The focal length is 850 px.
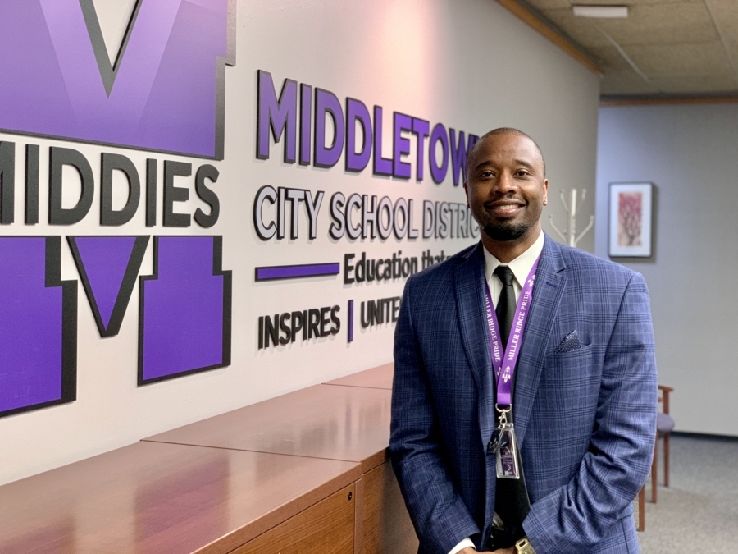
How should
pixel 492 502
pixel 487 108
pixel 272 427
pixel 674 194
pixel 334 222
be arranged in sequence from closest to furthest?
pixel 492 502 → pixel 272 427 → pixel 334 222 → pixel 487 108 → pixel 674 194

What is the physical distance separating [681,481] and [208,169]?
569cm

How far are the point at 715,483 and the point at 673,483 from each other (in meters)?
0.32

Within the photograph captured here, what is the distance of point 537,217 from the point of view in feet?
6.47

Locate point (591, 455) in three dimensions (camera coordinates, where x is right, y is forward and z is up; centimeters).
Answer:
(49, 186, -39)

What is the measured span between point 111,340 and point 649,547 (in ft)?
14.0

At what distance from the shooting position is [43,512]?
1681 millimetres

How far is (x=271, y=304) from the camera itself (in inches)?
111

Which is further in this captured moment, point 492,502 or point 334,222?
point 334,222

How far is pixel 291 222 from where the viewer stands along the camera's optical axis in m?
2.89

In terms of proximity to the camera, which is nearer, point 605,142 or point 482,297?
point 482,297

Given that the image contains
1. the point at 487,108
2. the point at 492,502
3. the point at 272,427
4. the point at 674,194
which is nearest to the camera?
the point at 492,502

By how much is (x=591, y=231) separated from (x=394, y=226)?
3.84 metres

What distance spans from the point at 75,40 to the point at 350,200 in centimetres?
146

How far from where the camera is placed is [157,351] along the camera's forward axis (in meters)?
2.29

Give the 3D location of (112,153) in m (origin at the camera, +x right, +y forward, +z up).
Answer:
(-0.63, 2.11, 0.31)

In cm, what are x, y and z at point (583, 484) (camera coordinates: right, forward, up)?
(46, 184, -45)

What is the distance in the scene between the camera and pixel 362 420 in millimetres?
2547

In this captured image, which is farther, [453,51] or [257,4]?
[453,51]

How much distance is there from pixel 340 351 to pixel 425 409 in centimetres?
125

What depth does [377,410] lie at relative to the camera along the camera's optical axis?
2689 mm

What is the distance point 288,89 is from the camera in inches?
111

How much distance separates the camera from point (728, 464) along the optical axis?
7477mm
